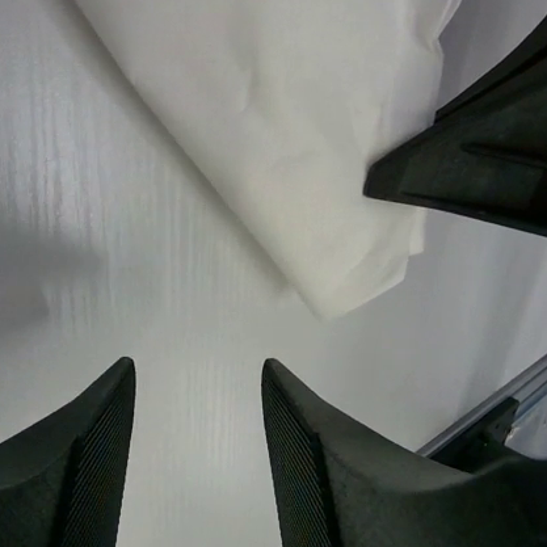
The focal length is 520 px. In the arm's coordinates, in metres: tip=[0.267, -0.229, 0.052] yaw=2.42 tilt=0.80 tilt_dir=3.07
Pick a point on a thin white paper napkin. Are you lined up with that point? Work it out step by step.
Thin white paper napkin: pixel (282, 89)
Spot straight below the gripper: (120, 323)
Error right in the image ~ 0.047 m
Error up in the image ~ 0.075 m
Image right, in the arm's axes = (cos(yaw), sin(yaw)) = (cos(2.42), sin(2.42)) = (-0.751, 0.661)
Image up, in the arm's axes = (-sin(yaw), cos(yaw)) = (-0.661, -0.751)
Move = error right * image right + error up * image up = 0.047 * (-0.751, 0.661) + 0.075 * (-0.661, -0.751) = (-0.085, -0.025) m
Goal = tip + move = (0.267, -0.229) + (-0.085, -0.025) = (0.182, -0.254) m
Length of the move = sqrt((-0.085)**2 + (-0.025)**2) = 0.089 m
Lined up (within 0.02 m)? 0.089 >= 0.02, so no
